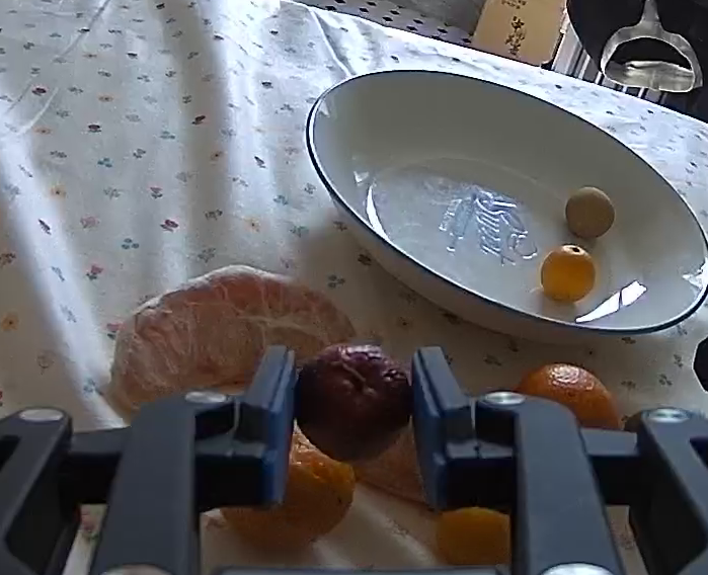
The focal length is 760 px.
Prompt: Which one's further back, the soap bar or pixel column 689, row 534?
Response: No soap bar in view.

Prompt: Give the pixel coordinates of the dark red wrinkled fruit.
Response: column 354, row 400

